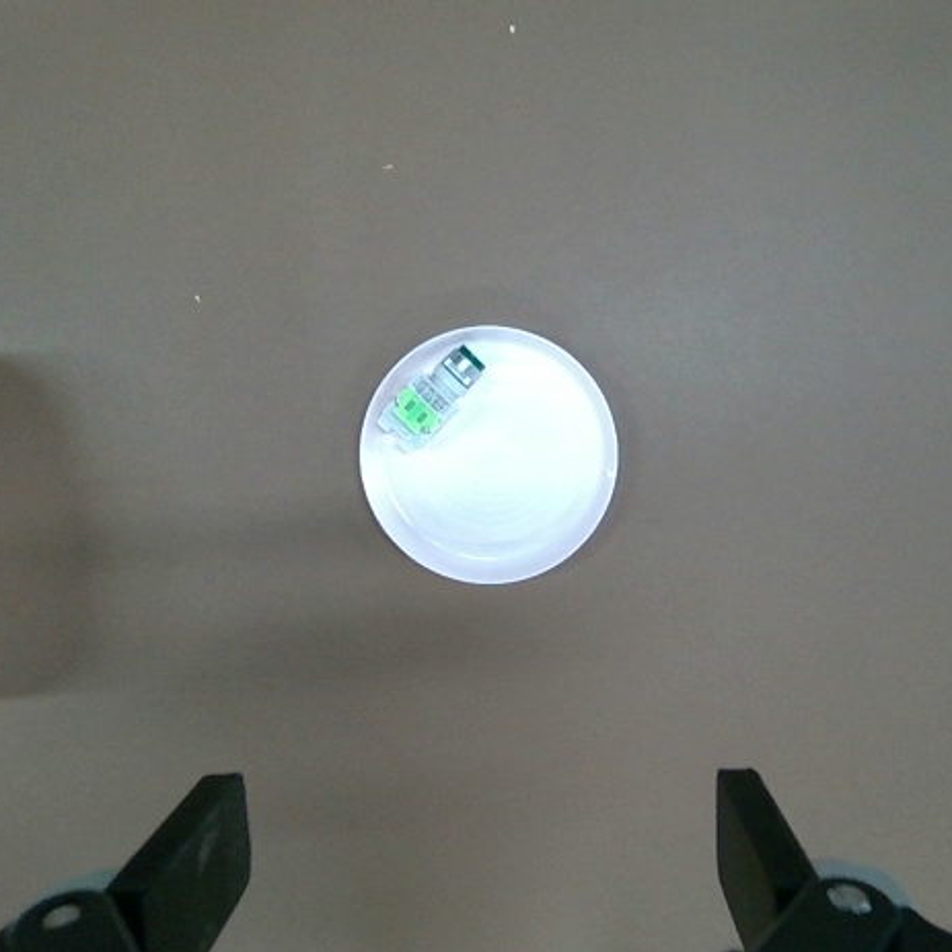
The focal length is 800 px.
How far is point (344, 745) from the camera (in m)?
0.608
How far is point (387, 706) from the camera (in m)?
0.605
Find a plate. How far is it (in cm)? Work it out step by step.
Position in the image: (504, 492)
Opposite edges: (360, 454), (617, 454)
Span in pixels = 617 - 360 = 257 px
Actual span: about 18.4 cm
Depth = focal length * actual span / span in pixels = 800 * 18.4 / 257 = 57.3 cm
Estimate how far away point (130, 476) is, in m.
0.585
